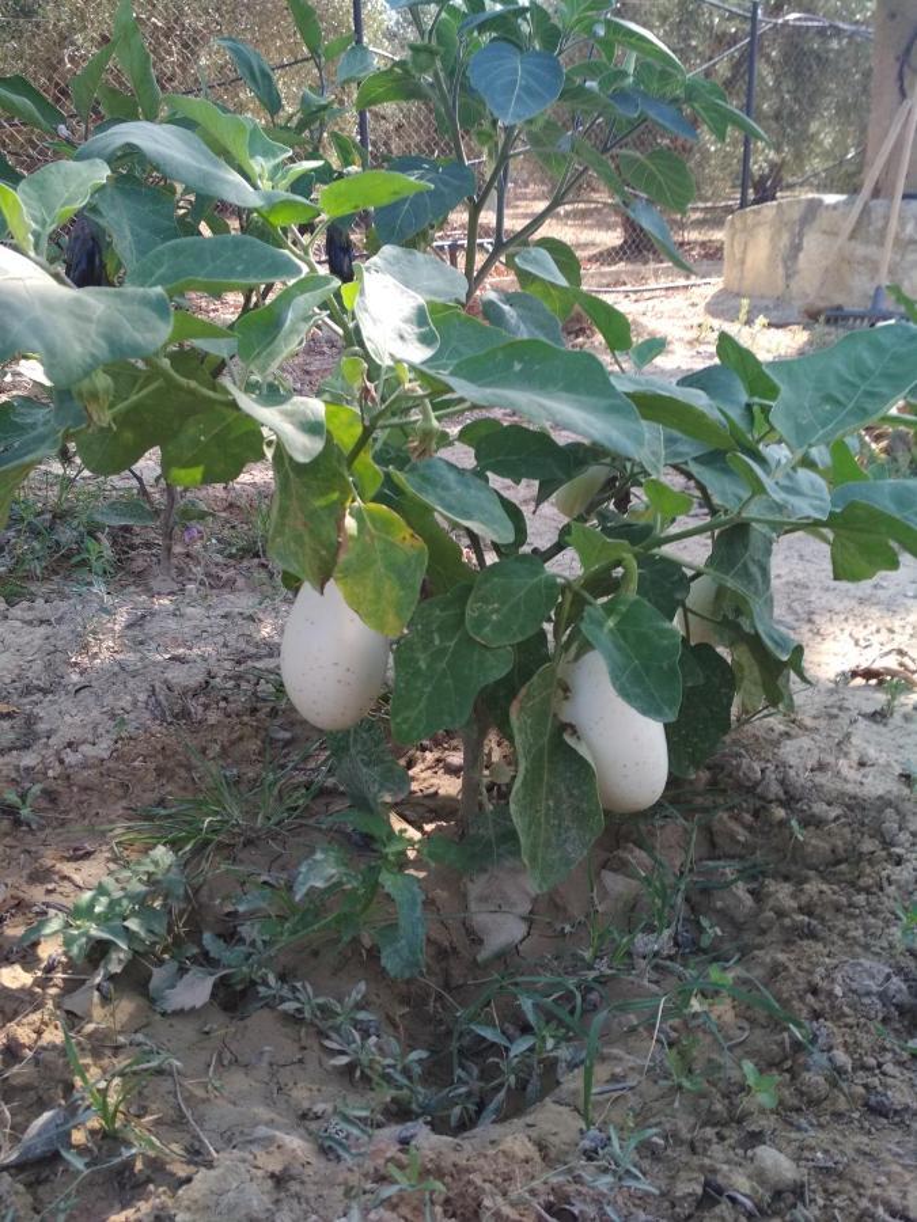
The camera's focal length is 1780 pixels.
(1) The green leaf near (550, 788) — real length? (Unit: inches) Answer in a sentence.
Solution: In real life, the green leaf near (550, 788) is about 5 in long.
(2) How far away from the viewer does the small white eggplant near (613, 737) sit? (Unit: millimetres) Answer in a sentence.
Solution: Relative to the camera, the small white eggplant near (613, 737) sits at a depth of 1202 mm.
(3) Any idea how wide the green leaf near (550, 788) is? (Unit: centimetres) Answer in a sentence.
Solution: The green leaf near (550, 788) measures 6 cm across.
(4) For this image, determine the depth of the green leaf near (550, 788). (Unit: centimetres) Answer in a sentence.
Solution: The depth of the green leaf near (550, 788) is 120 cm.
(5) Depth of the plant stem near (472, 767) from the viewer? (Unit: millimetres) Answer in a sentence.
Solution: Looking through the camera, the plant stem near (472, 767) is about 1369 mm away.
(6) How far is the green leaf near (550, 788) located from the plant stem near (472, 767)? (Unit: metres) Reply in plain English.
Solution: Straight-line distance, the green leaf near (550, 788) to the plant stem near (472, 767): 0.18 m.
